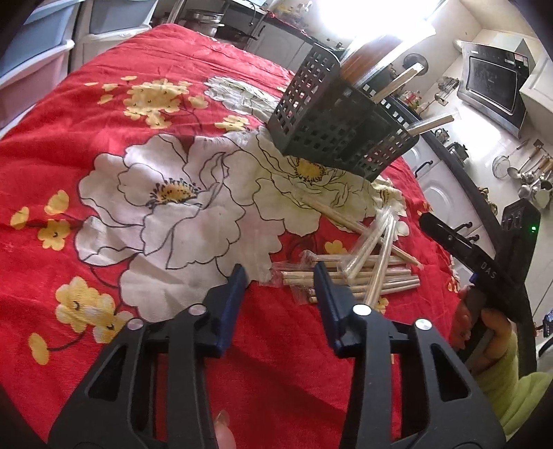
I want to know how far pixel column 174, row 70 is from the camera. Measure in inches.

8.4 in

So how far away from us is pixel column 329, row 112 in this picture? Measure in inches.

7.3 in

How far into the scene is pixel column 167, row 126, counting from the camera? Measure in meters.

0.167 m

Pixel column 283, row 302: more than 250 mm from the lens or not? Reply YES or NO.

NO

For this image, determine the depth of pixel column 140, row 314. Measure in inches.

3.2 in

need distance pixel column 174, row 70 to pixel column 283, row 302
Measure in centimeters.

30.8 cm

